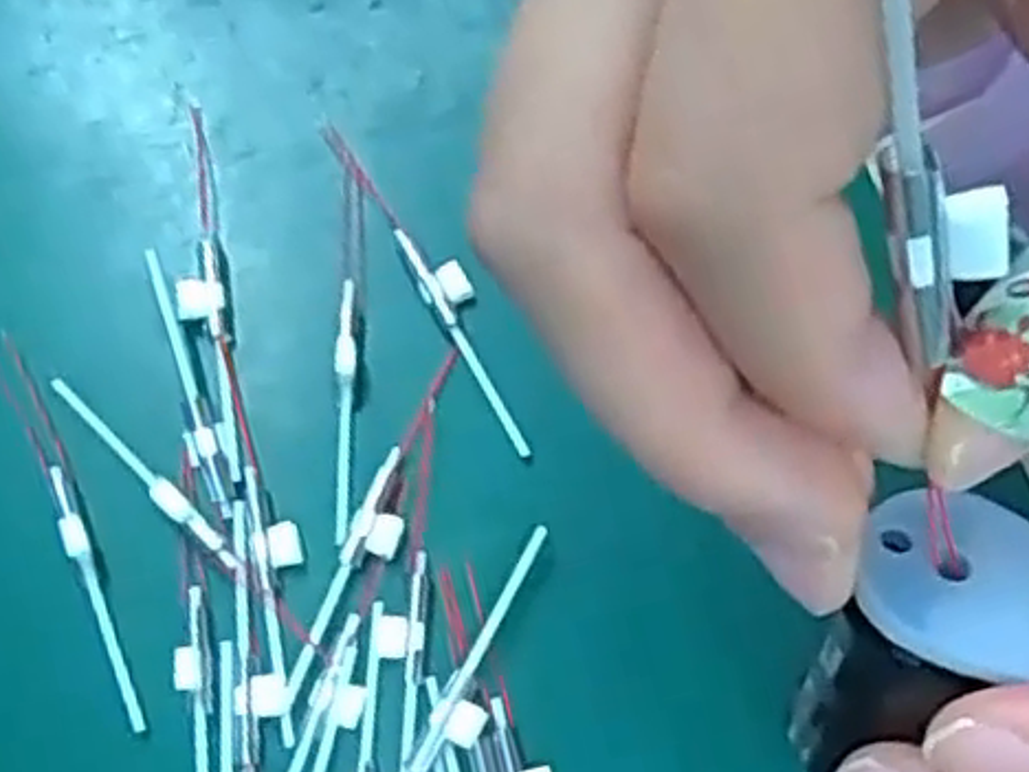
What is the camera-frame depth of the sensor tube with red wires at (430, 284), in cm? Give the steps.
Edge pixels: (325, 125), (532, 459)
Actual span parallel to the image plane ≈ 8.9 cm
Span in the image = √((532 - 325)² + (459 - 125)²) = 393 px
Focal length ≈ 1340 px
Depth = focal length · actual span / span in the image = 1340 · 8.9 / 393 = 30.3 cm
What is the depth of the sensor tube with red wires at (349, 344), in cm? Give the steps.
Edge pixels: (352, 156), (344, 540)
Actual span parallel to the image plane ≈ 8.6 cm
Span in the image = √((352 - 344)² + (540 - 156)²) = 384 px
Depth = focal length · actual span / span in the image = 1340 · 8.6 / 384 = 30.0 cm
